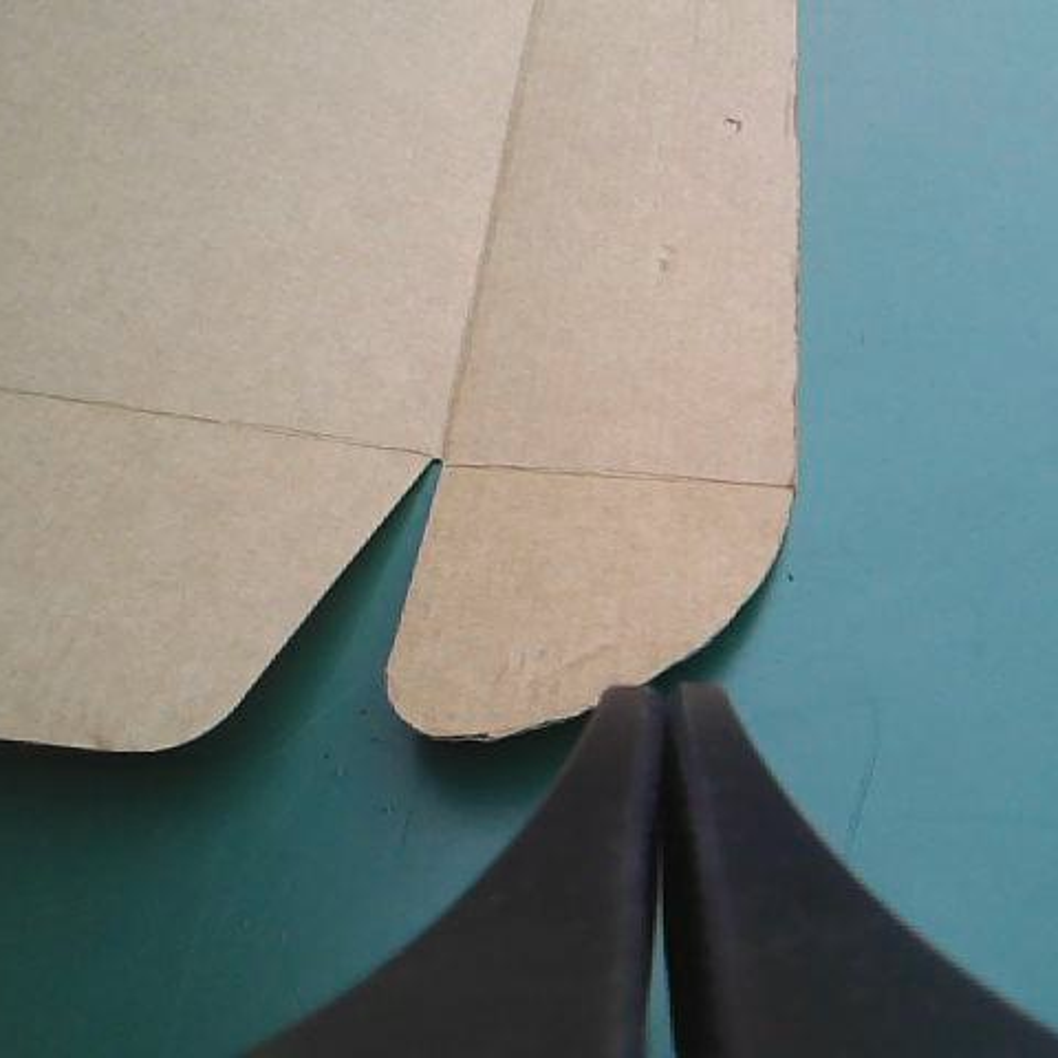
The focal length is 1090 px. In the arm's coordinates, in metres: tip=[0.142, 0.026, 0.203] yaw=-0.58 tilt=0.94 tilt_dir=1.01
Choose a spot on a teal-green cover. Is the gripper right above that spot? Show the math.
Teal-green cover: at (1052, 439)
Where the gripper would land: (664, 961)
Offset right in the image ≈ 0.102 m
Offset up in the image ≈ 0.127 m
Image right, in the arm's axes = (cos(yaw), sin(yaw)) = (cos(-0.58), sin(-0.58)) = (0.836, -0.548)
Image up, in the arm's axes = (-sin(yaw), cos(yaw)) = (0.548, 0.836)
Move = offset right × image right + offset up × image up = 0.102 × (0.836, -0.548) + 0.127 × (0.548, 0.836) = (0.155, 0.050) m
New position = tip + move = (0.142, 0.026) + (0.155, 0.050) = (0.297, 0.076) m
Distance to move = √(0.155² + 0.050²) = 0.163 m
Lined up (within 0.02 m)? 0.163 ≥ 0.02, so no
